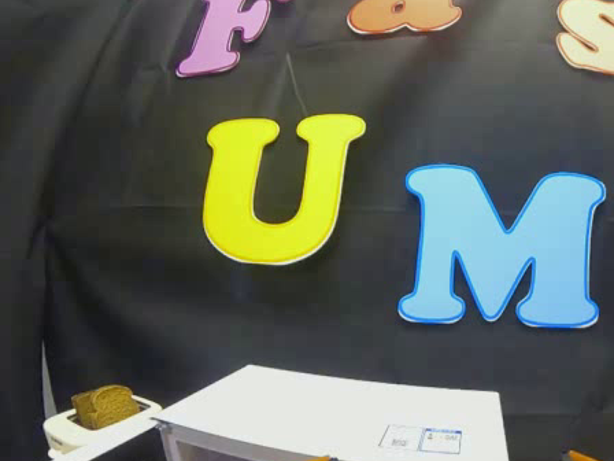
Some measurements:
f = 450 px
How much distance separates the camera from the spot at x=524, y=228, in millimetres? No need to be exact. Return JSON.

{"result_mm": 646}

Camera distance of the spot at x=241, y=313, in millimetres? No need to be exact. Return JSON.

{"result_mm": 795}

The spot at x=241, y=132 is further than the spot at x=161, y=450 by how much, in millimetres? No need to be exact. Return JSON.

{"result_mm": 391}

